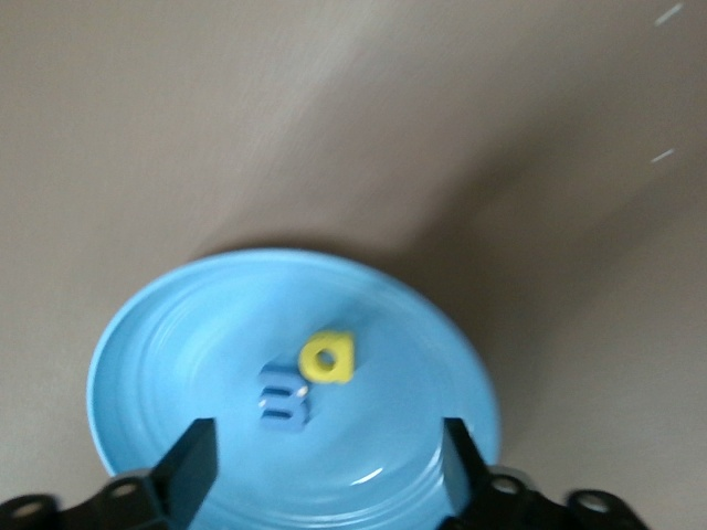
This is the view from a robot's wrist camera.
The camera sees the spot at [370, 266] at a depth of 195 millimeters.
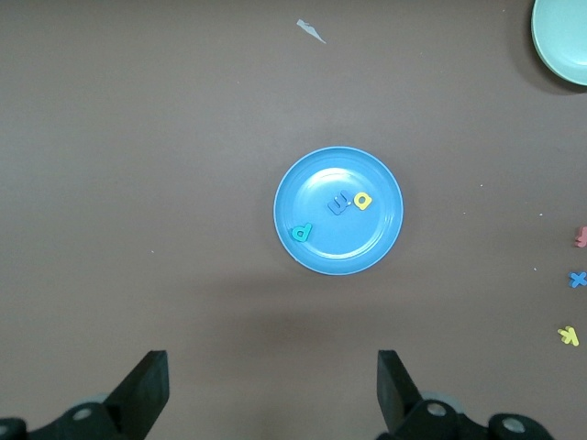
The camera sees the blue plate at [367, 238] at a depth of 561 millimeters.
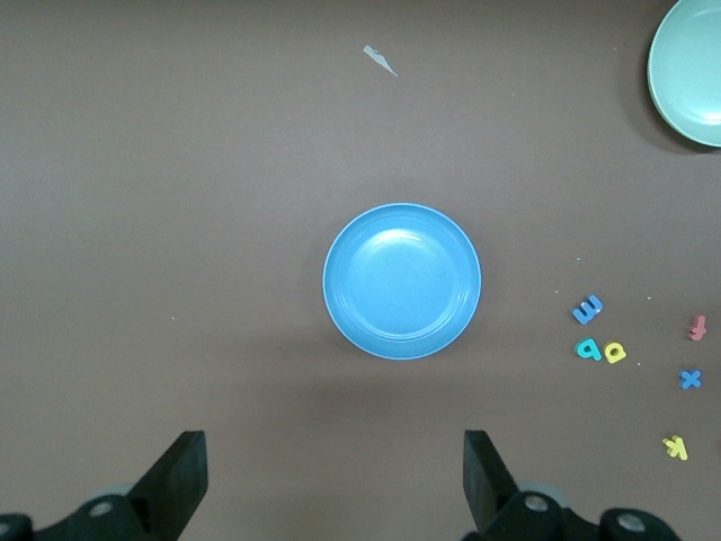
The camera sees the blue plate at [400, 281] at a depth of 563 millimeters.
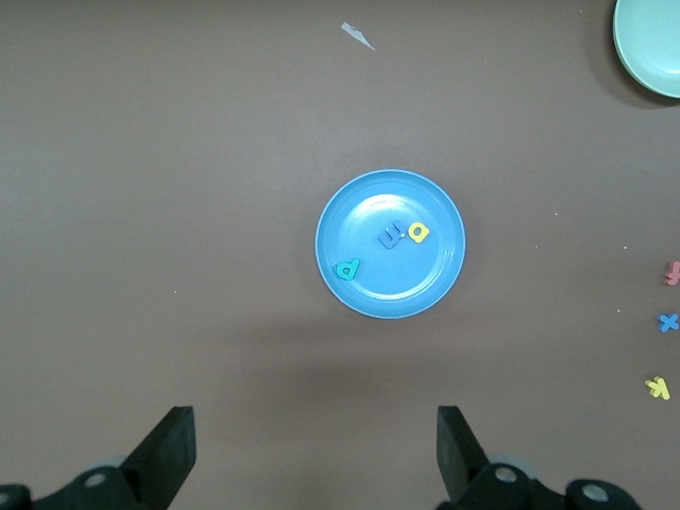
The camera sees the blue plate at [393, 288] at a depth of 564 millimeters.
